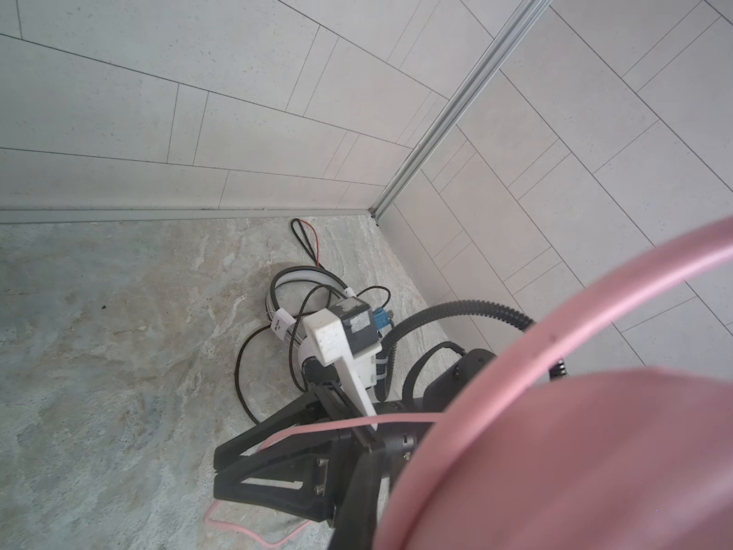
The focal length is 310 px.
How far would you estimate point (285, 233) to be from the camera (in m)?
0.662

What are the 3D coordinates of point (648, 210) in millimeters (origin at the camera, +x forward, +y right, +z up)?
(554, 520, 110)

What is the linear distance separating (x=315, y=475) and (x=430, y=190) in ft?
2.431

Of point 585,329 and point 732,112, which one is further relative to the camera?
point 732,112

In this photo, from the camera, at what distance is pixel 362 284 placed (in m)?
0.706

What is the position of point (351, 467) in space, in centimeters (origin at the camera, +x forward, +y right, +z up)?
(21.7, -1.1, -13.1)

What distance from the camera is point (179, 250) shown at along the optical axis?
50.5 centimetres

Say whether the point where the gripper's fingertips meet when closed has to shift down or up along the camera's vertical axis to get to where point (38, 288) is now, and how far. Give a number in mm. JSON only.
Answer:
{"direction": "up", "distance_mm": 41}

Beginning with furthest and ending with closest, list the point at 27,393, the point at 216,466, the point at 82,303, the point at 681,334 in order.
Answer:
the point at 681,334 > the point at 82,303 > the point at 27,393 > the point at 216,466

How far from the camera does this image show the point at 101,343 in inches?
14.93

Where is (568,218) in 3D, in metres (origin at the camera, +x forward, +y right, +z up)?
(0.637, 0.427, 0.109)

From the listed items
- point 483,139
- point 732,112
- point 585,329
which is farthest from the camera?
point 483,139

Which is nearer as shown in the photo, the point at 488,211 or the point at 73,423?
the point at 73,423

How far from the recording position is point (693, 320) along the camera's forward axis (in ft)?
1.732

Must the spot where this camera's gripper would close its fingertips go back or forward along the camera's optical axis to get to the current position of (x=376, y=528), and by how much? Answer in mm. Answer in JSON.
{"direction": "back", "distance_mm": 25}

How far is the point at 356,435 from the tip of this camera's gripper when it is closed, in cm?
13.5

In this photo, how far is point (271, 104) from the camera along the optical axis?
0.515m

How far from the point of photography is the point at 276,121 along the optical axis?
54.7 centimetres

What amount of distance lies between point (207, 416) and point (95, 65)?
0.400 m

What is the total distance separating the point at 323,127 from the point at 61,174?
0.392 metres

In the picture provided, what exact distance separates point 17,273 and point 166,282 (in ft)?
0.476

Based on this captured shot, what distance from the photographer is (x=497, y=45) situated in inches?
26.16

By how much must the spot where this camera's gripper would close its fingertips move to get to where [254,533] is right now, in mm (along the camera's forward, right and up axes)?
(259, -134, -227)

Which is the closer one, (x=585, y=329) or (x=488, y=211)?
(x=585, y=329)

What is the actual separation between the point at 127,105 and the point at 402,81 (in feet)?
1.488

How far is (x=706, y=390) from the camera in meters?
0.065

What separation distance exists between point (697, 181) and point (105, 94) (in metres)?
0.883
